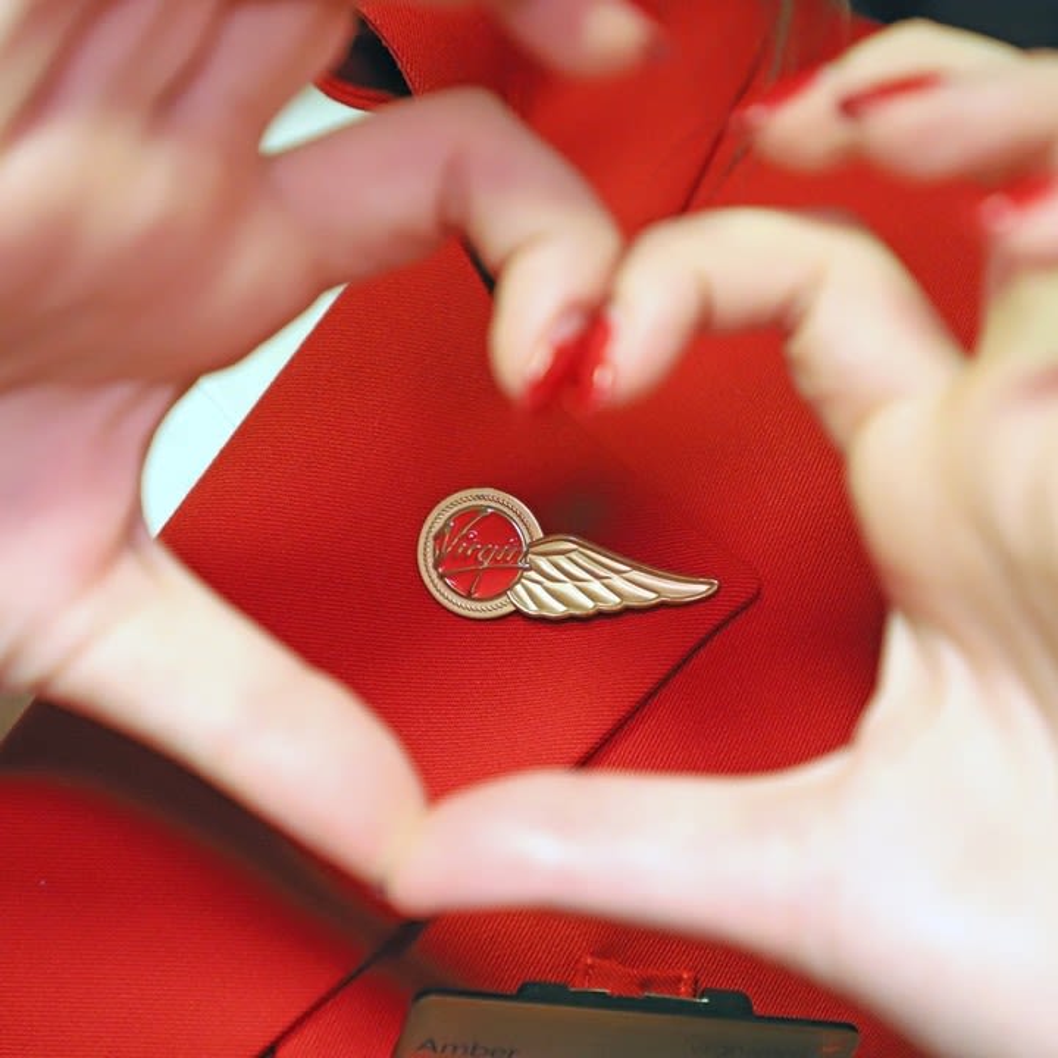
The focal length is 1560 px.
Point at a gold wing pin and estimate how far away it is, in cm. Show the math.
Location: (534, 566)
Endpoints: (419, 542), (710, 595)
Apparent span = √((710 - 419)² + (595 - 542)²) = 296 px
Actual span ≈ 5.3 cm
Depth = focal length × actual span / apparent span = 1560 × 5.3 / 296 = 27.9 cm
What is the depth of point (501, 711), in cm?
27.3
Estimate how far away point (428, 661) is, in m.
0.28
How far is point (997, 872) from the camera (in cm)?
20.7
